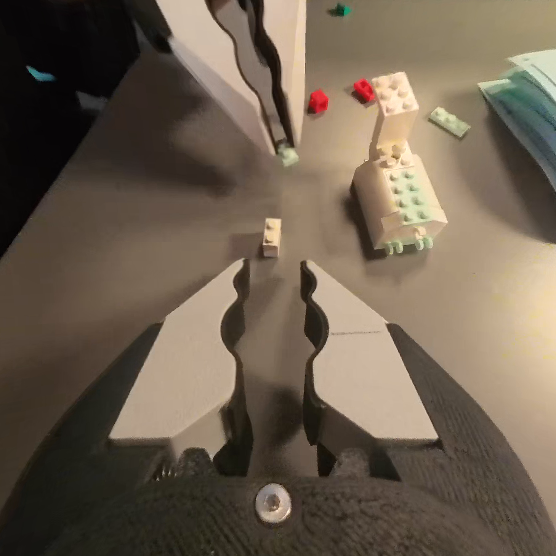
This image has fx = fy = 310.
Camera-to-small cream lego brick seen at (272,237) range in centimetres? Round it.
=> ~16 cm
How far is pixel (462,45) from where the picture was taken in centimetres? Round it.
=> ~23 cm
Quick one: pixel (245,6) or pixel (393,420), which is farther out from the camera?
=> pixel (245,6)
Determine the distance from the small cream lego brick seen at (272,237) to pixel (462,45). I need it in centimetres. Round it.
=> ~21 cm
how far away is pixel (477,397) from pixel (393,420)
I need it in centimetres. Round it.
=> ~10 cm
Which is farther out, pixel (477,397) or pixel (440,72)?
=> pixel (440,72)
